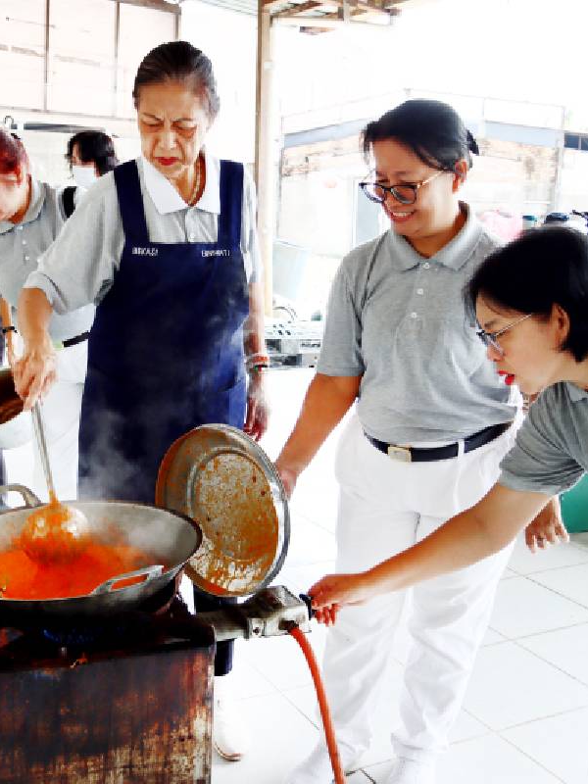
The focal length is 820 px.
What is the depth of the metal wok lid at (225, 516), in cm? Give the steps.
Opposite edges: (222, 425), (222, 597)
Actual size ≈ 33.7 cm
Apparent size = 597 - 425 = 172 px
Distance from the camera = focal length × actual size / apparent size = 820 × 33.7 / 172 = 160.7 cm
